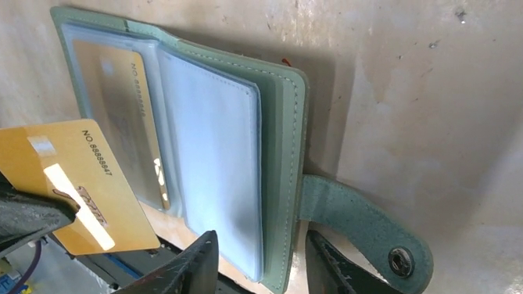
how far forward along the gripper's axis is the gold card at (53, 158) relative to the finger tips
about 2.6 centimeters
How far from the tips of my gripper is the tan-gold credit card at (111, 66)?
about 11.0 centimeters
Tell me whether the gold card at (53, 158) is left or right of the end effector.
left
